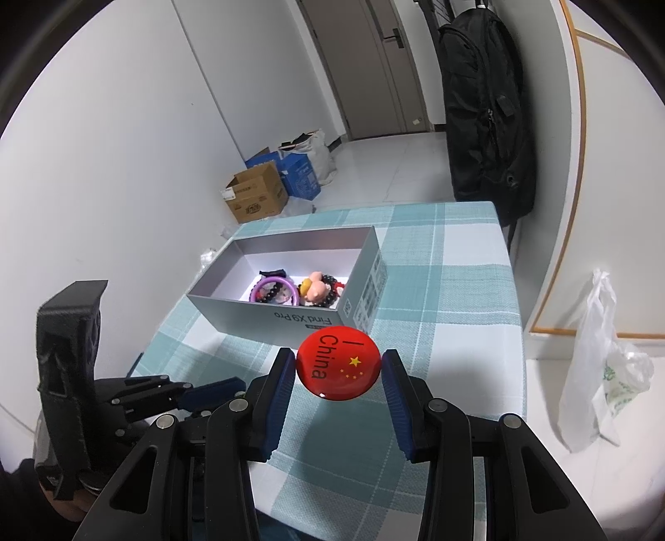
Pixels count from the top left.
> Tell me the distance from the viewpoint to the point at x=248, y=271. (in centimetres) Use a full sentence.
The distance between the lens and the point at x=248, y=271 is 31.8 centimetres.
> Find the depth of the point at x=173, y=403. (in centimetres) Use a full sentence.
The camera is separated from the point at x=173, y=403 by 14.9 centimetres.
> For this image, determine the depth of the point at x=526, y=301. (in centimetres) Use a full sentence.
The z-distance from the camera to the point at x=526, y=301 is 44.4 centimetres.
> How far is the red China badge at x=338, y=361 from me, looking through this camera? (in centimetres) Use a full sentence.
Relative to the camera, the red China badge at x=338, y=361 sits at a depth of 12.0 centimetres.
